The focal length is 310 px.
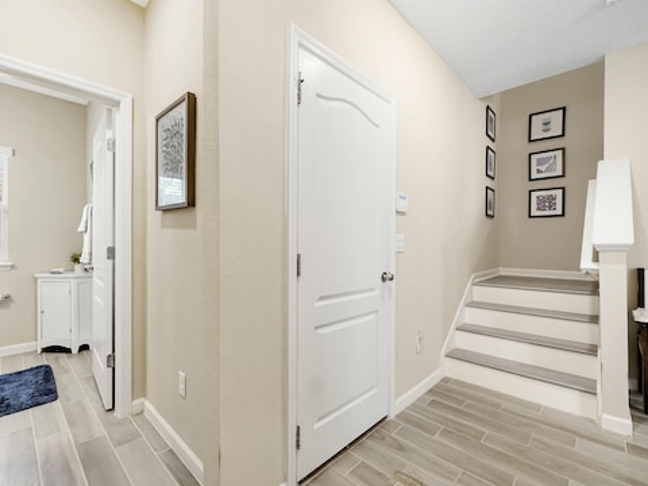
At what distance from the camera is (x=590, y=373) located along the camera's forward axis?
2.39m

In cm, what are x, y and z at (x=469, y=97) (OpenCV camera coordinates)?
(147, -149, 332)

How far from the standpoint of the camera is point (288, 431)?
1.44m

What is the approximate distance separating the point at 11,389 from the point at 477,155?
15.6 feet

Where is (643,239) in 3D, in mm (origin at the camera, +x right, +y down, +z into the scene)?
(2496, -25, 2621)

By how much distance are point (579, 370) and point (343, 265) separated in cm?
208

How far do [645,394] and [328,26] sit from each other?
10.2ft

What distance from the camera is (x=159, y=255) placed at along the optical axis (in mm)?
1857

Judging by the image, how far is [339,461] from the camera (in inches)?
67.6

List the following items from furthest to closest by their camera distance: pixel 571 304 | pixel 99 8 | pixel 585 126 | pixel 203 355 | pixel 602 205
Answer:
pixel 585 126 > pixel 571 304 > pixel 602 205 > pixel 99 8 > pixel 203 355

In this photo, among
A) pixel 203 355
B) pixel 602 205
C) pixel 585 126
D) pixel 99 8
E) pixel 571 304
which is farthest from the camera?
pixel 585 126

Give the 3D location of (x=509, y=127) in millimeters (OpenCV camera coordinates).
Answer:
(2353, -1477, 4169)

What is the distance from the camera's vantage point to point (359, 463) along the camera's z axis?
1.70 meters

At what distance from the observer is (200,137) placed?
4.60ft

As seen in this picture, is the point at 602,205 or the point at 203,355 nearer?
the point at 203,355

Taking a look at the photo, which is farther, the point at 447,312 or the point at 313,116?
the point at 447,312

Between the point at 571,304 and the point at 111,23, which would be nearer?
the point at 111,23

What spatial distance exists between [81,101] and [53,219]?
1398 mm

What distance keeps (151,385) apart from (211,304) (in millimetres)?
1211

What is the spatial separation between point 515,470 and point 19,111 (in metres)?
5.18

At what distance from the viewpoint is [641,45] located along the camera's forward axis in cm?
260

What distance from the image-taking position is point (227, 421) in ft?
4.05

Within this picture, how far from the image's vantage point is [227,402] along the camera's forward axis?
1234mm
